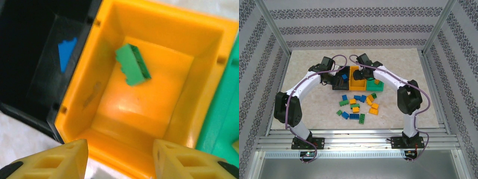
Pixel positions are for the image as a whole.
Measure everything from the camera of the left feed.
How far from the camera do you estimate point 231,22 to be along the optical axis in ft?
0.386

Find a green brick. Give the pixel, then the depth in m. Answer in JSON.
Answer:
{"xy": [132, 64], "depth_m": 0.174}

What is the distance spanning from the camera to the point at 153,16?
0.447ft

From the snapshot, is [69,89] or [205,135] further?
[69,89]

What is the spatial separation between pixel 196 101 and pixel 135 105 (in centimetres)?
9.0

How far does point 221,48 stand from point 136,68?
0.083 meters

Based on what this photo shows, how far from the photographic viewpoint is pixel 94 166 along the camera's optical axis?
0.696 ft

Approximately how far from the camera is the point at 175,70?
0.195 m

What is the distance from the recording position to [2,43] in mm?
176

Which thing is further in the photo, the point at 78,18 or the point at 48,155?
the point at 78,18

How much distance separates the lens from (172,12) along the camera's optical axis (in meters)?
0.126

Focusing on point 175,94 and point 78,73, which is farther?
point 175,94

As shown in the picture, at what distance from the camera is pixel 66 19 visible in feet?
0.759

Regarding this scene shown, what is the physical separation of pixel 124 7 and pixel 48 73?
159 millimetres

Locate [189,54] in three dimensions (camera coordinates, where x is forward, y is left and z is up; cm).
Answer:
(18.6, -8.9, 4.7)

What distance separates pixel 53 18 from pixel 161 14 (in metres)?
0.183

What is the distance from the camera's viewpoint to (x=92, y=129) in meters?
0.209

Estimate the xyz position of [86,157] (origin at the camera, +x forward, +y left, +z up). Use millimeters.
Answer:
(90, 20, -41)
